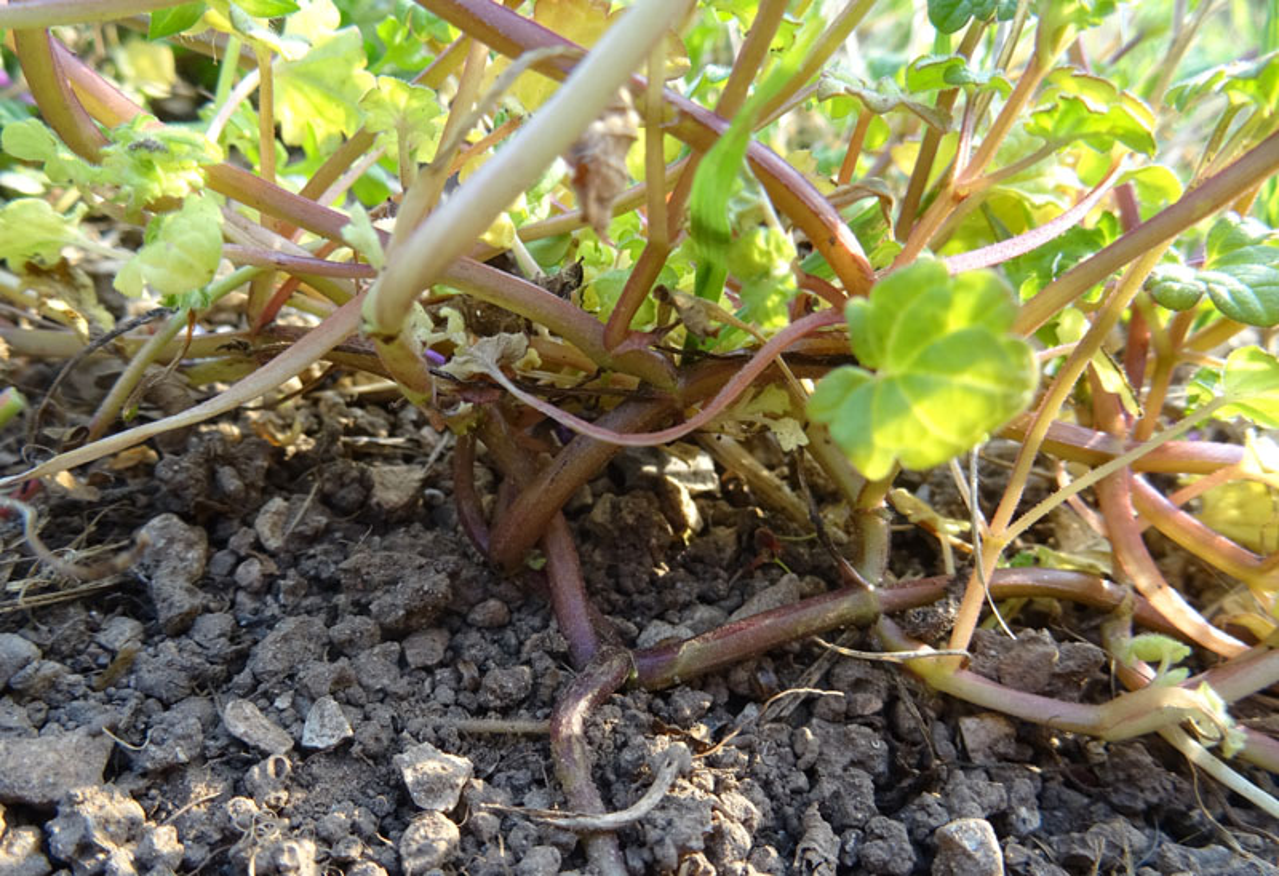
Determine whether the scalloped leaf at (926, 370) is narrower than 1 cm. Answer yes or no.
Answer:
no
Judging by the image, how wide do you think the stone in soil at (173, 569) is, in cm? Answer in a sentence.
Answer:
I'd put it at 1.0 cm.
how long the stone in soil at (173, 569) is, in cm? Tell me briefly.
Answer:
Probably 1.8 cm.
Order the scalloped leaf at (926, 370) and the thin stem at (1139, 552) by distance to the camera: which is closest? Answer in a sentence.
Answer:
The scalloped leaf is closer.
